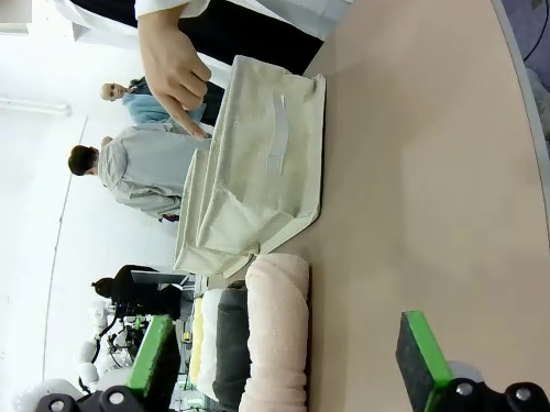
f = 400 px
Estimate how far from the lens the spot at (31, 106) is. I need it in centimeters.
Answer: 440.8
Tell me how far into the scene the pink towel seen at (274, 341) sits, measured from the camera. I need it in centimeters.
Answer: 42.3
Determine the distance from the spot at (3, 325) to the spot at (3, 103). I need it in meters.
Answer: 2.788
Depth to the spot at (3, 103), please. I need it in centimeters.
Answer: 427.2
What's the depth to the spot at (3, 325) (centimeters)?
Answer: 363.3
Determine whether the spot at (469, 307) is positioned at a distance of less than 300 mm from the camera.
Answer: Yes
